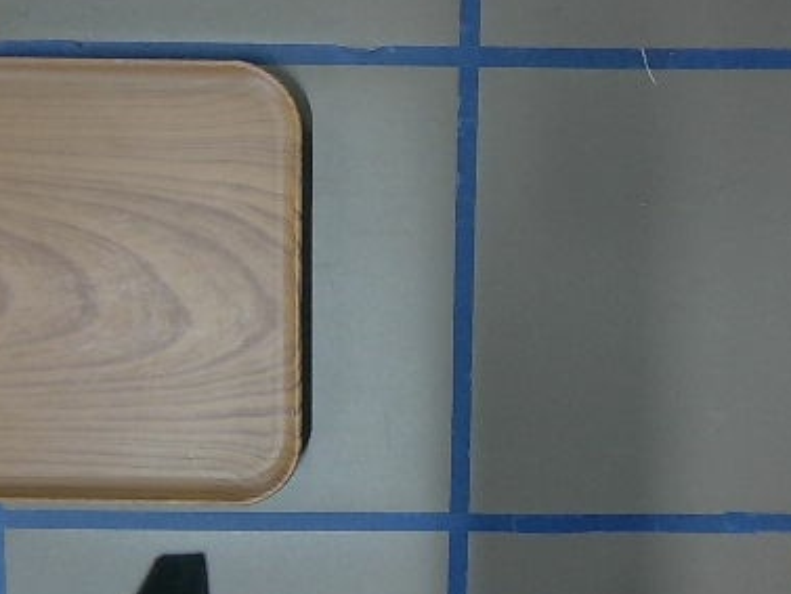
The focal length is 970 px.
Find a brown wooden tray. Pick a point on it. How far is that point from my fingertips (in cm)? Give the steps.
Where the fingertips would meet: at (498, 575), depth ≈ 16.0 cm
Brown wooden tray: at (24, 265), depth ≈ 49.0 cm
Ahead = object depth − fingertip depth = 49.0 − 16.0 = 33.0 cm
Right of the fingertips ≈ -21.3 cm
Down from the fingertips ≈ -3.8 cm
Straight-line distance = √(ahead² + right² + down²) = √(33.0² + (-21.3)² + (-3.8)²) = 39.5 cm
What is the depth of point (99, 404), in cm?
49.9
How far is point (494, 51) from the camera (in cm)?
48.0
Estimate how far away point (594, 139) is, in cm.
48.6
